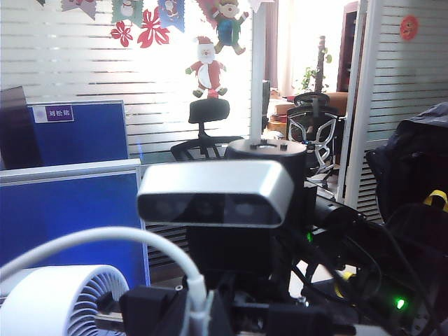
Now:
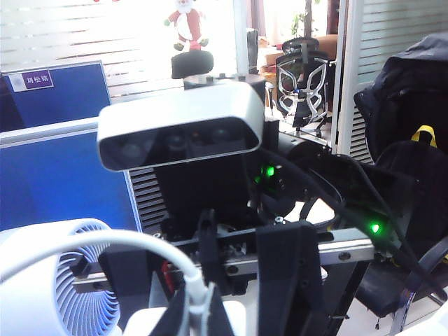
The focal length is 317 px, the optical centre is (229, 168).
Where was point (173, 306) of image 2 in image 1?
on the gripper
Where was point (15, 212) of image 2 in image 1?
hidden
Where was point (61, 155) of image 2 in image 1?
[81, 195]
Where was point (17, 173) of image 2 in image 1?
[36, 210]
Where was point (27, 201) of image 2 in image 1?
hidden
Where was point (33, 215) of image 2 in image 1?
hidden
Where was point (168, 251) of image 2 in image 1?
moved
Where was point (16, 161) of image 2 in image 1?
[36, 198]
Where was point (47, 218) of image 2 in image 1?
hidden
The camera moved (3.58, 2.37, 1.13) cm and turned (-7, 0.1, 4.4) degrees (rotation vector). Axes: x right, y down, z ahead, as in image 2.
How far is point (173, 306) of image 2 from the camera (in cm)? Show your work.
Same point in image 1: it moves with the camera, so can't triangulate
Depth ≈ 8.4 cm
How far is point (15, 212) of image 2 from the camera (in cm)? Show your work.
Same point in image 1: hidden, so can't triangulate
Depth ≈ 64.2 cm
